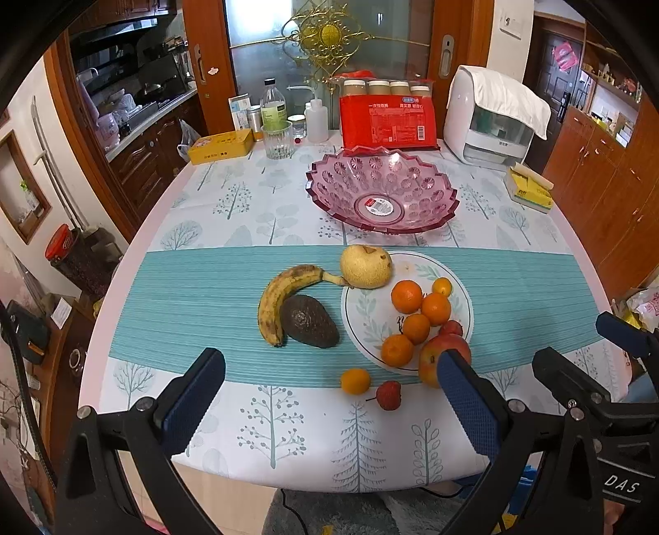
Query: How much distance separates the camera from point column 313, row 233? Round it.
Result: About 44 centimeters.
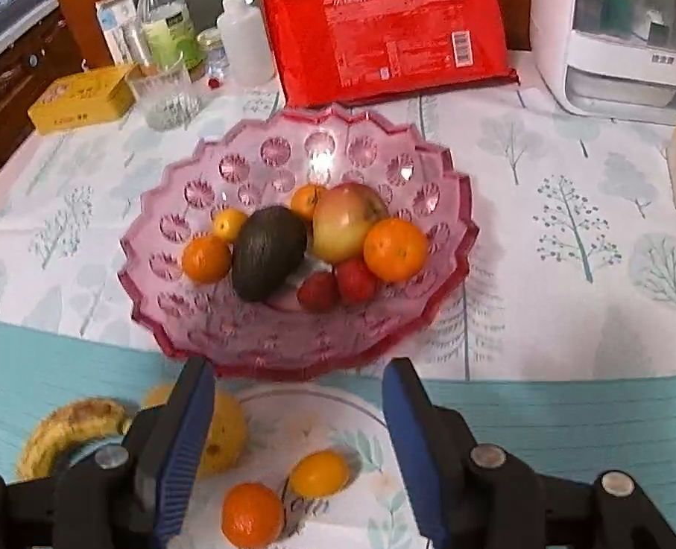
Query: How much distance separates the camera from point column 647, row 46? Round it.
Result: About 36 centimeters.
